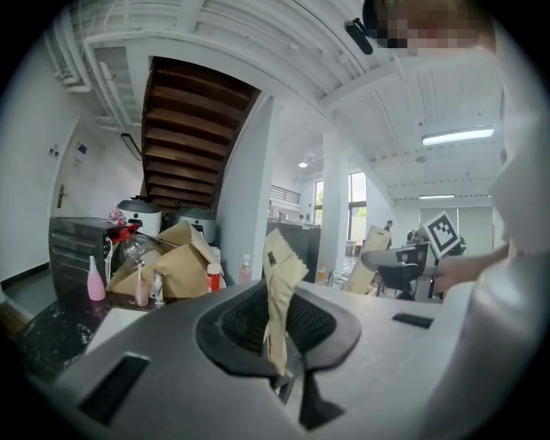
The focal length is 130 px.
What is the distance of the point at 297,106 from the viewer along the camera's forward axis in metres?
1.25

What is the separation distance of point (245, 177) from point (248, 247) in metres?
0.81

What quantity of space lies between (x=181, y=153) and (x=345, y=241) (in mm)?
2539

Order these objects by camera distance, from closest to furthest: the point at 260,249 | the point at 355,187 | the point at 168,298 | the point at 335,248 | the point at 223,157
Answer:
1. the point at 168,298
2. the point at 260,249
3. the point at 335,248
4. the point at 223,157
5. the point at 355,187

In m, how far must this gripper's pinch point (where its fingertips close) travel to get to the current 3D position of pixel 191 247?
0.60

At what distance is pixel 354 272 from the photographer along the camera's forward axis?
24.7 centimetres

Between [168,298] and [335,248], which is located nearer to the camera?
[168,298]

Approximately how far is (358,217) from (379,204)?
45.49 inches

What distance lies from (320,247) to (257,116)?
6.209ft

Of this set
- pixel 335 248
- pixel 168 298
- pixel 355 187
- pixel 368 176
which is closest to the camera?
pixel 168 298

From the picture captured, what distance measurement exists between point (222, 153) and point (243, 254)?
148.2 centimetres

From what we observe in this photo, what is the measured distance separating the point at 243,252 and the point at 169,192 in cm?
200.3

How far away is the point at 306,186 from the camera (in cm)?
451.3

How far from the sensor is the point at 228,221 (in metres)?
1.79

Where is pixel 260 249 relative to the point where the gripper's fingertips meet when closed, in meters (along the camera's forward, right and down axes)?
(0.924, -0.116, 0.210)

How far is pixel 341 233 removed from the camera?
1349mm

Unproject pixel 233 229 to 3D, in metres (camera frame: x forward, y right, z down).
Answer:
(1.534, -0.497, 0.142)

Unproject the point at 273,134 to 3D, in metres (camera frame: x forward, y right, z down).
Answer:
(1.123, -0.004, -0.799)

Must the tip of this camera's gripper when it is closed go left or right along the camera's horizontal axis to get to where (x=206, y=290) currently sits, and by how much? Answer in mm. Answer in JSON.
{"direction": "left", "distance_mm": 371}

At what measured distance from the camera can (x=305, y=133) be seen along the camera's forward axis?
188.0cm

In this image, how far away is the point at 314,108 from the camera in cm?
123.7

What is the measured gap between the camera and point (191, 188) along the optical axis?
207.9 cm

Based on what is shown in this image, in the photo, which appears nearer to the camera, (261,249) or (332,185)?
(261,249)

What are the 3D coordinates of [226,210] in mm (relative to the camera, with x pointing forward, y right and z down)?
(1963, -749, -114)

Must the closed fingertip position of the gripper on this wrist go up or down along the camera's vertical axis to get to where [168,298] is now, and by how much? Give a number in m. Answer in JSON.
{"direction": "down", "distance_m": 0.361}

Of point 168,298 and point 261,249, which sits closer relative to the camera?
point 168,298

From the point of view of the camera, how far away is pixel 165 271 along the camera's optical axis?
470mm
